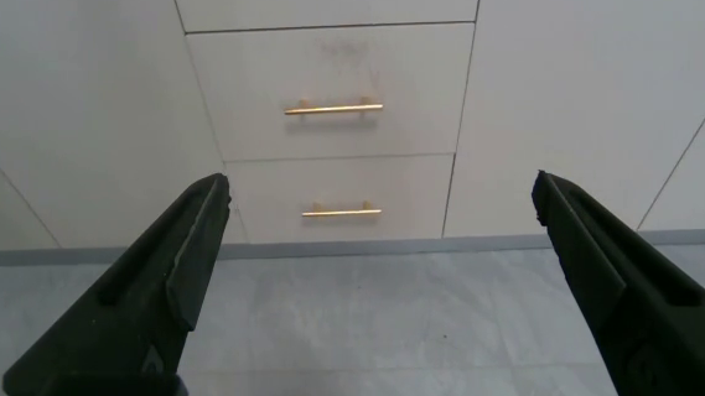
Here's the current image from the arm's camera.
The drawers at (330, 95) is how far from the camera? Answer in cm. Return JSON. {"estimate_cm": 62.4}
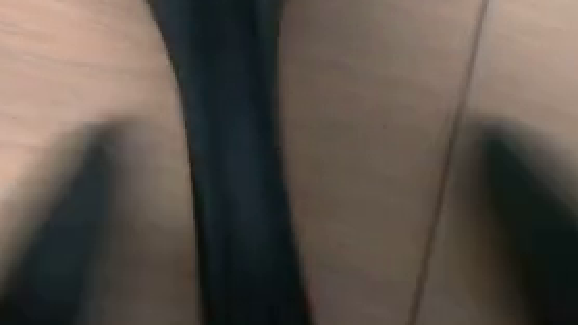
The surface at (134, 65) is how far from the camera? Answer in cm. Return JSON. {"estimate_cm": 14.7}
